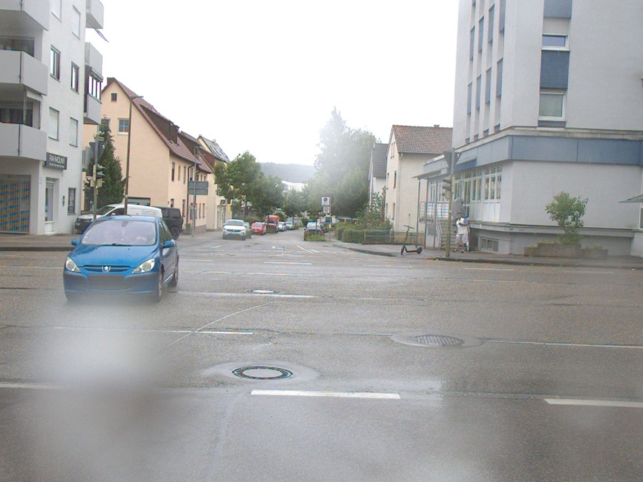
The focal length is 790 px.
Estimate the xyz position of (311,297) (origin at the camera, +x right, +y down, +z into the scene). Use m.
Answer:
(-0.21, 1.09, 15.91)

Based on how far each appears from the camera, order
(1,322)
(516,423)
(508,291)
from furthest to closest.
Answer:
(508,291) → (1,322) → (516,423)

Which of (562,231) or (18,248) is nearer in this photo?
(18,248)

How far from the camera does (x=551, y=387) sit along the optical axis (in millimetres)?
8618

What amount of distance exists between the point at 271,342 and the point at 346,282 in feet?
27.6

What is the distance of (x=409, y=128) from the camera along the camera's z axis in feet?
243

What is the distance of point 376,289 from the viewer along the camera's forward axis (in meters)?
17.8

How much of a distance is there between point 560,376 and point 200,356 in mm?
4312

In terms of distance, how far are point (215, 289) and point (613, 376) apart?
30.5ft

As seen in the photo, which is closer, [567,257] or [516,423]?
[516,423]

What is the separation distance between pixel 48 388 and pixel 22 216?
2911 centimetres

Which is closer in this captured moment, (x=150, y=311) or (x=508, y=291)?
(x=150, y=311)

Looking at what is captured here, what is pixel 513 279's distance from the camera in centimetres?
2065

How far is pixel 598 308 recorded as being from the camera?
15.2 meters

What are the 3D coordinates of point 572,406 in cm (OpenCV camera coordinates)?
(244, 153, 775)

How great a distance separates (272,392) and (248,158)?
66350mm

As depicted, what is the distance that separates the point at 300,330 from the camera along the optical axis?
11977 mm

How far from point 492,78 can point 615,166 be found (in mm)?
7177

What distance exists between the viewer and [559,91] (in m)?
33.3

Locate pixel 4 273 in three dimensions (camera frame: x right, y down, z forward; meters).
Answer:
(-7.53, 0.74, 18.55)

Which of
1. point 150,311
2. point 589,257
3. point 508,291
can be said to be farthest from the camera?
point 589,257

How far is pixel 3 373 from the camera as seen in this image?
868cm

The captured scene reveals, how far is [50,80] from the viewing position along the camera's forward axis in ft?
118
